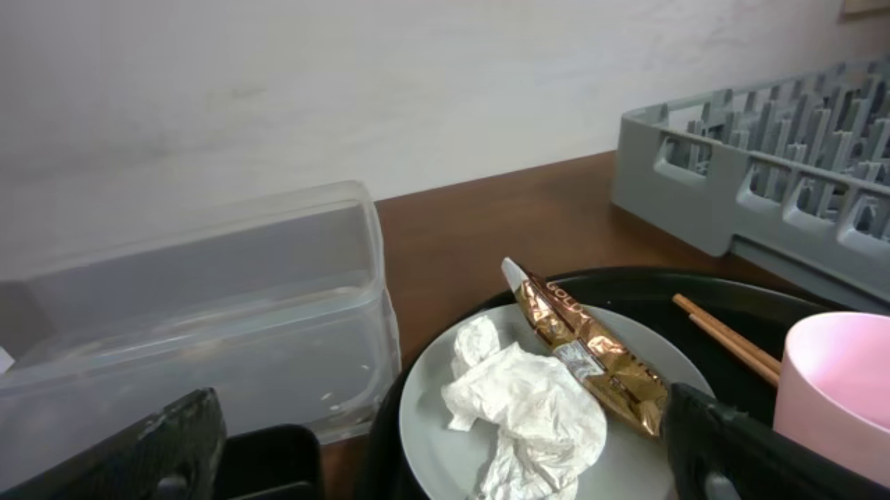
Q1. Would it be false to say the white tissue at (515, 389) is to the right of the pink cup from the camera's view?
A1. yes

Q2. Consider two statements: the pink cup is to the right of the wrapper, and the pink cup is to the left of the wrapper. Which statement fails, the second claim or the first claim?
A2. the second claim

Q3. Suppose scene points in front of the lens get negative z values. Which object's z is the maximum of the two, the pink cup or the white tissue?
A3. the pink cup

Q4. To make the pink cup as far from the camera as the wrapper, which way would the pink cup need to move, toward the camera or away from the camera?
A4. away from the camera

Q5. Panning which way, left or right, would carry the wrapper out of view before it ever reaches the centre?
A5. left

